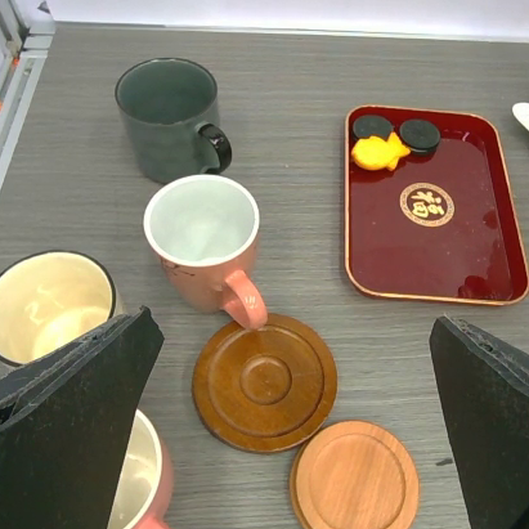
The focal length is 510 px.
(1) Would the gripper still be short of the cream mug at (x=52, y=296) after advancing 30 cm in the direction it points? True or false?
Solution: False
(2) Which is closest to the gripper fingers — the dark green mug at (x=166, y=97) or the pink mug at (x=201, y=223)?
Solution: The pink mug
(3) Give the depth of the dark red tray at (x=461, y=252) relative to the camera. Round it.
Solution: 48 cm
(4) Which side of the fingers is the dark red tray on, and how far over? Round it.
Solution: Right 16 cm
